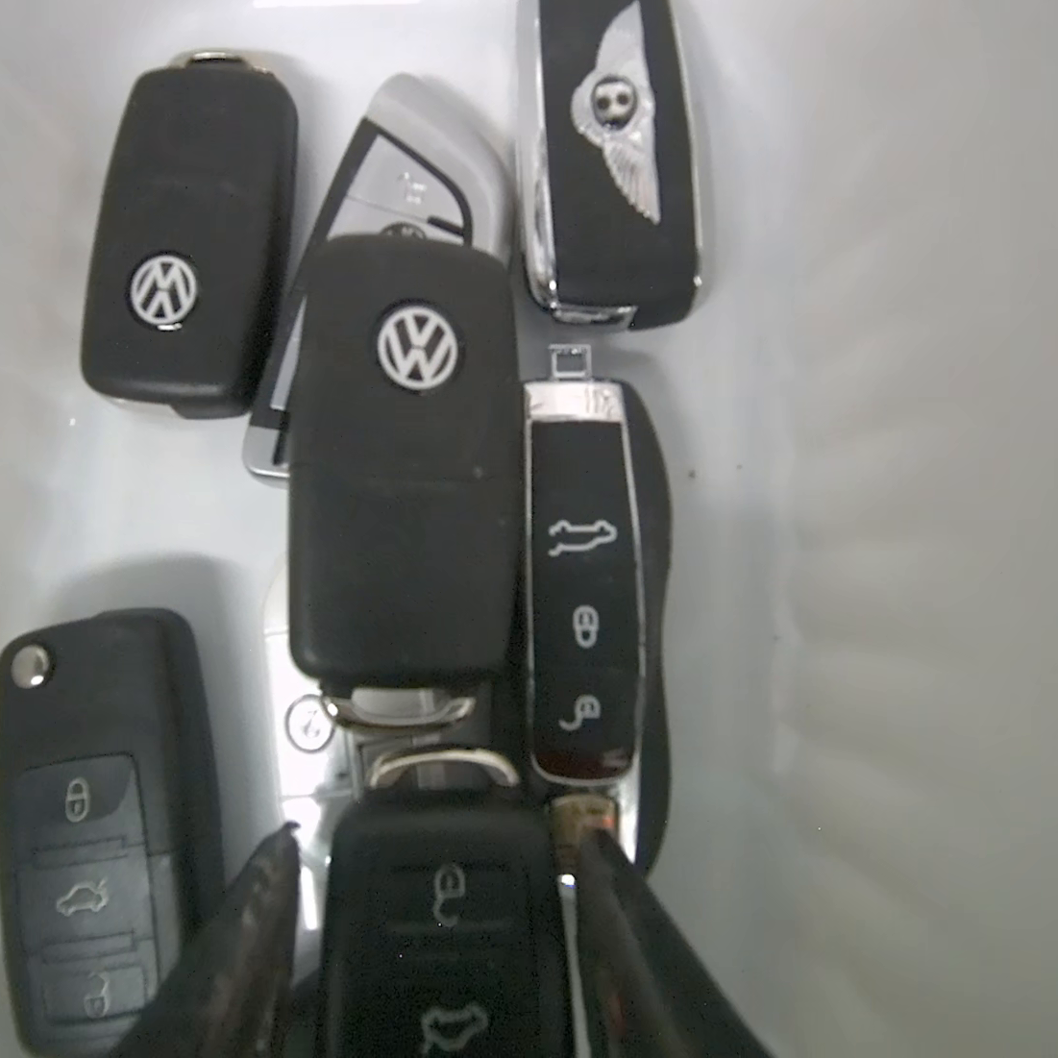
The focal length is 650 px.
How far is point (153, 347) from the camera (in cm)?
11.3
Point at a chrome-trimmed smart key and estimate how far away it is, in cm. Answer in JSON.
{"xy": [421, 179], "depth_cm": 12.1}
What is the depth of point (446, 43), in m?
0.133
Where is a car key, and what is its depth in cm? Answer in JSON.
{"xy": [107, 796], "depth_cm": 10.2}
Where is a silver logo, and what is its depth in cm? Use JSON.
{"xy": [613, 99], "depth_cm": 11.4}
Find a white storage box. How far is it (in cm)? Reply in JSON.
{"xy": [997, 848], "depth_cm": 7.4}
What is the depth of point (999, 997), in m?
0.072
